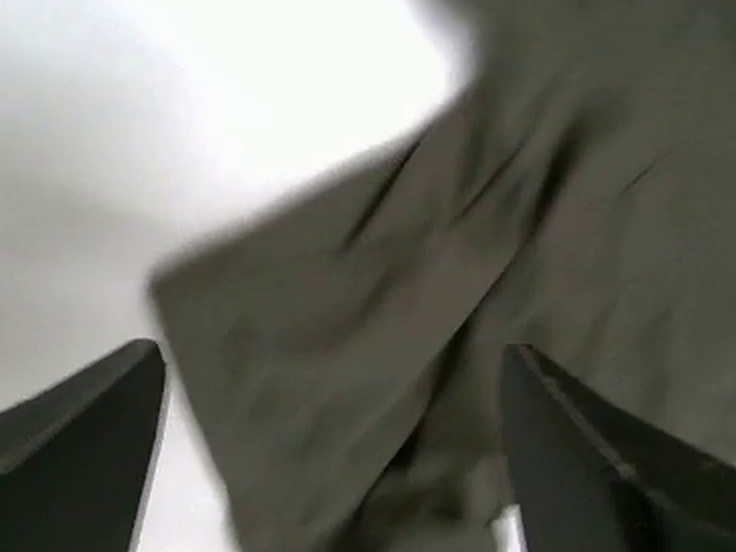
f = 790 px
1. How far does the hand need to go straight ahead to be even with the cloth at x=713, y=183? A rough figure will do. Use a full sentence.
The forward distance from the fingertips along the gripper's pointing direction to the cloth at x=713, y=183 is 17 cm.
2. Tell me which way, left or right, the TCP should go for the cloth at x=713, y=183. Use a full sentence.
The lateral correction needed for the cloth at x=713, y=183 is to the right.
